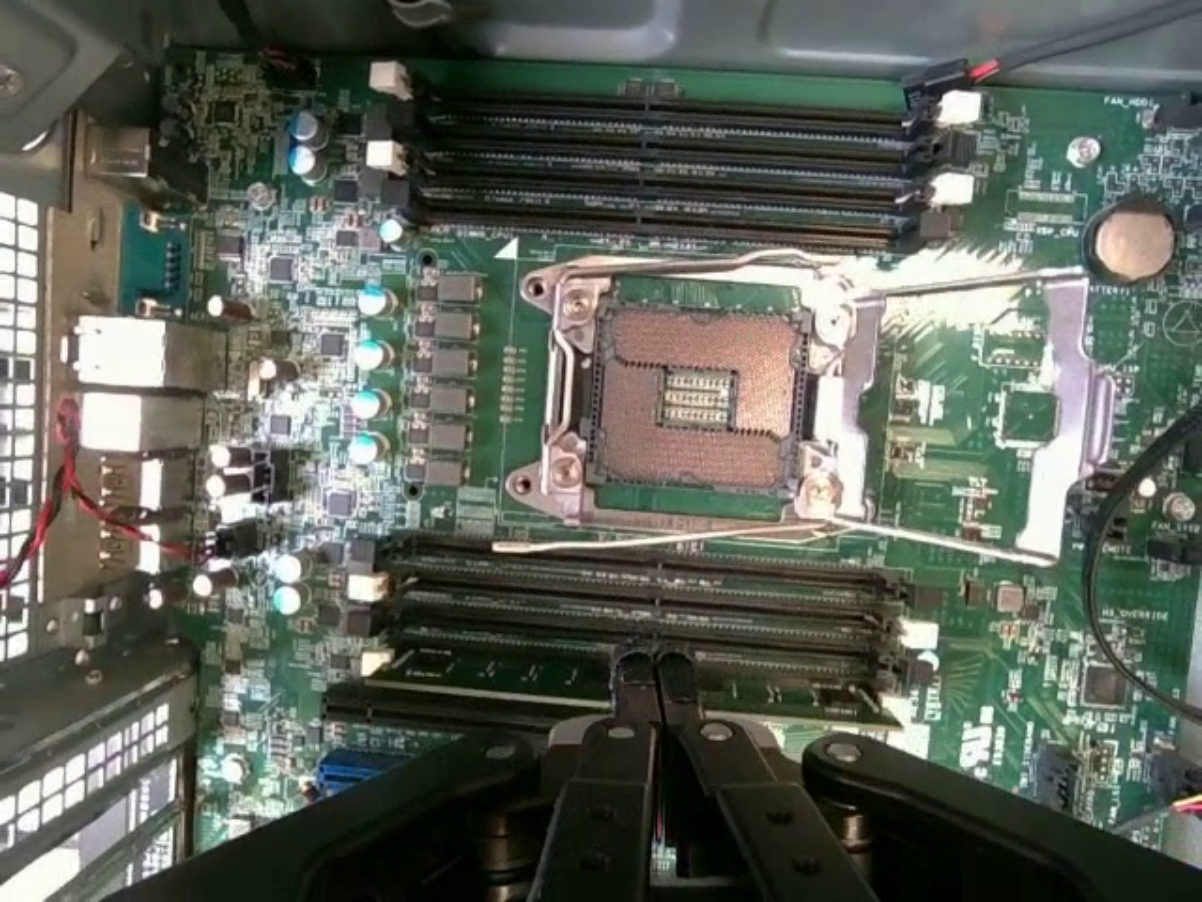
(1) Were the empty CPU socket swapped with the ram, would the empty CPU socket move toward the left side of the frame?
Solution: yes
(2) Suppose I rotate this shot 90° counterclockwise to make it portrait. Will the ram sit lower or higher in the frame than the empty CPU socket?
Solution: lower
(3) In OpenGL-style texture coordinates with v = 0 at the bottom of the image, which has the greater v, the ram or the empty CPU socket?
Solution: the empty CPU socket
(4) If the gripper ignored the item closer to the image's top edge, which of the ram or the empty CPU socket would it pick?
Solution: the ram
